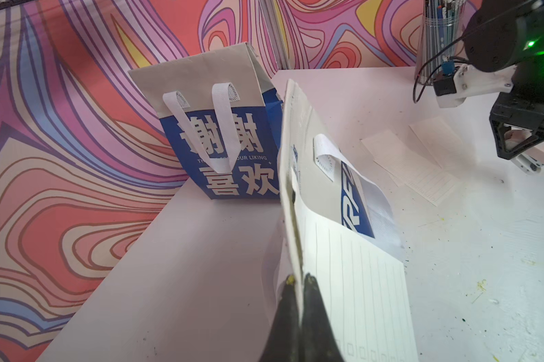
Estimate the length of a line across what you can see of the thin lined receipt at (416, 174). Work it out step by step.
Actual size ≈ 18.8 cm
Endpoints: (366, 138), (447, 196)
Apparent size = √((447 - 366)² + (196 - 138)²) = 100 px
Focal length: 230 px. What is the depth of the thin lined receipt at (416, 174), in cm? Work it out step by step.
Distance from the camera = focal length · actual size / apparent size = 230 · 18.8 / 100 = 43.2 cm
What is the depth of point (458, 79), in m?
0.33
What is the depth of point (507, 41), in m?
0.21
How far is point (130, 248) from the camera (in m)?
0.48
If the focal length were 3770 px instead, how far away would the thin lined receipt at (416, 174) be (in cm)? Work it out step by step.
Distance from the camera = focal length · actual size / apparent size = 3770 · 18.8 / 100 = 708.8 cm
